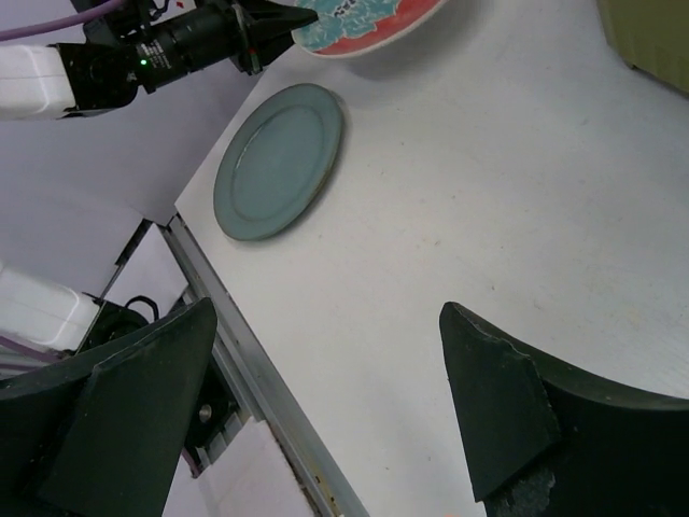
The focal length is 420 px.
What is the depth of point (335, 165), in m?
0.49
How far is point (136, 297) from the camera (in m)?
0.64
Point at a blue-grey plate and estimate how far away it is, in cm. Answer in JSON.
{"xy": [278, 158], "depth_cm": 54.9}
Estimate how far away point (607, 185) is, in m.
0.30
